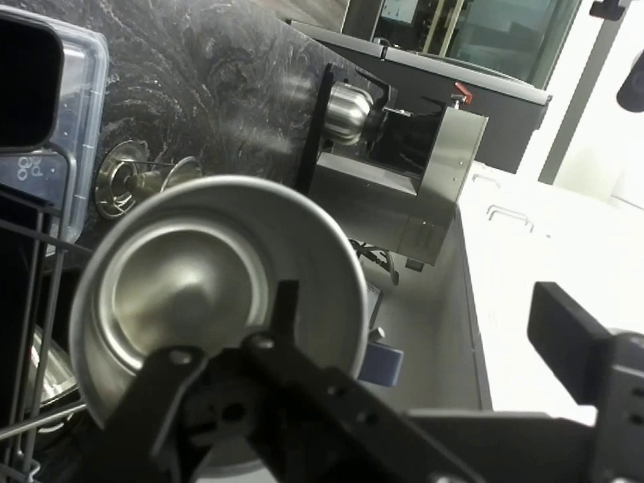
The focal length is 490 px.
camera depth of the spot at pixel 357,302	16.5 centimetres
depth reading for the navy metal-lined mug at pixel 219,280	18.4 centimetres
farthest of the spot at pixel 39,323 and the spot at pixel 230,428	The spot at pixel 39,323
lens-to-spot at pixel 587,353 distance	13.0 centimetres
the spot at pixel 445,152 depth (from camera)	136.2 centimetres
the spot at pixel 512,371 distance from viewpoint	46.5 centimetres
